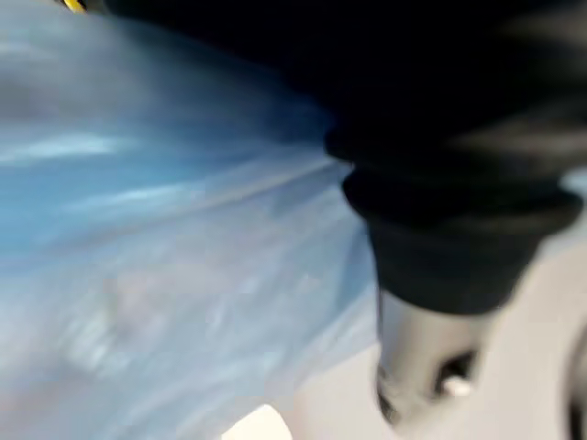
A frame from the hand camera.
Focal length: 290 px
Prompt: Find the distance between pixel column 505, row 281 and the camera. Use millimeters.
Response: 137

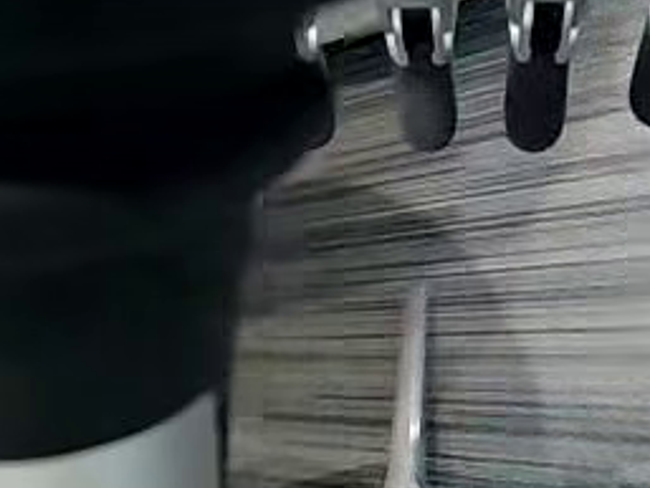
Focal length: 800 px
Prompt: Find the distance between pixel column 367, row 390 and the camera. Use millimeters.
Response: 882

